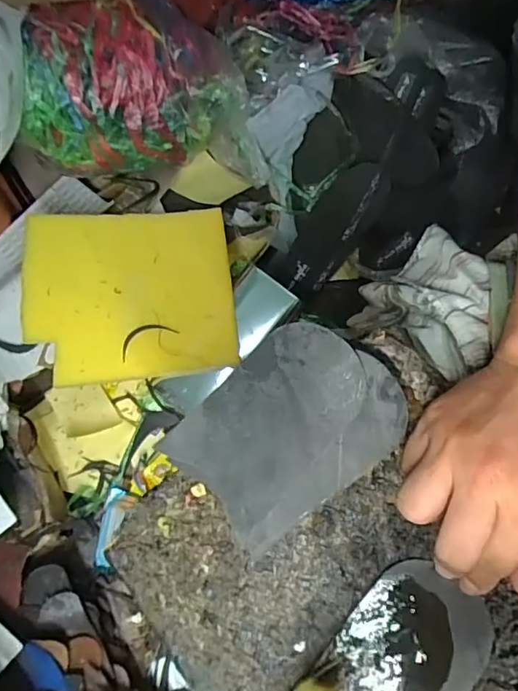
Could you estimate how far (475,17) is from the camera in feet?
3.477

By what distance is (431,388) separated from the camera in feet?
1.068

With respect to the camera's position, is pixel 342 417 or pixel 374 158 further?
pixel 374 158

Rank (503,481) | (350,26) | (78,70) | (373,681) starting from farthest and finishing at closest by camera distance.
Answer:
(350,26), (78,70), (373,681), (503,481)

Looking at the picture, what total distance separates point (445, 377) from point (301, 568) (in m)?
0.154

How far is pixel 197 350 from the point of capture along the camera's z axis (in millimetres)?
681

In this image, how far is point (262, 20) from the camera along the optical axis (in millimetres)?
735

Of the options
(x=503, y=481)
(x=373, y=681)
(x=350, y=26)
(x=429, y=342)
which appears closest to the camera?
(x=503, y=481)

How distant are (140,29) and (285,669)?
678 millimetres

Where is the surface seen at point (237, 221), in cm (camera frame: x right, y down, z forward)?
(-3.2, -18.9, 78.0)

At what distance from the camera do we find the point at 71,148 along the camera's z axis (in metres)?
0.660

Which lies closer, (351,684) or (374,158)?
(351,684)

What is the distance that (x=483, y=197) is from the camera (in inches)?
34.44

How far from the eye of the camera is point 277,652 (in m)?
0.324

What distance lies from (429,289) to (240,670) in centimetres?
28.2

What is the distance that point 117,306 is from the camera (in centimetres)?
69.5

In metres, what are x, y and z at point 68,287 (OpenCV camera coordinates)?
(-0.255, -0.078, 0.694)

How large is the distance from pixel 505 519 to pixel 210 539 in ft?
0.600

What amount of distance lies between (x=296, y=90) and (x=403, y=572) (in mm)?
653

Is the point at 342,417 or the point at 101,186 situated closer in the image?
the point at 342,417

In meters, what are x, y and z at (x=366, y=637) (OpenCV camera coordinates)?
(0.065, 0.175, 0.310)

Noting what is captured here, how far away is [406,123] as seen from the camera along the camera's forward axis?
79.8cm

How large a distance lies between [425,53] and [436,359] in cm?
65.0
